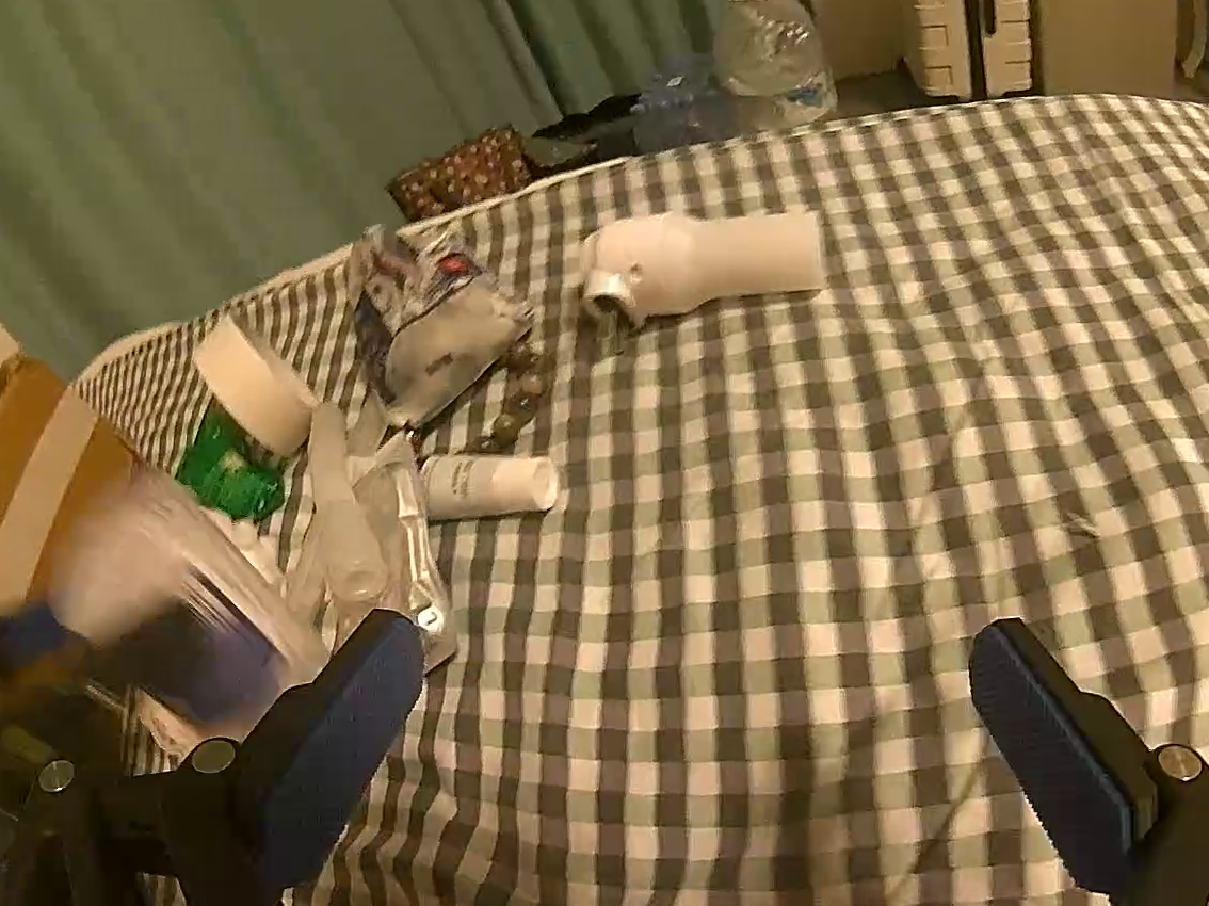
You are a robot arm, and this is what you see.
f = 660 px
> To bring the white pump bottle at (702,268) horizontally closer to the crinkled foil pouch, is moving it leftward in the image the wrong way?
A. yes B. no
B.
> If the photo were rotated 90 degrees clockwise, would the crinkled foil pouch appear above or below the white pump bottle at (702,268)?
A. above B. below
A.
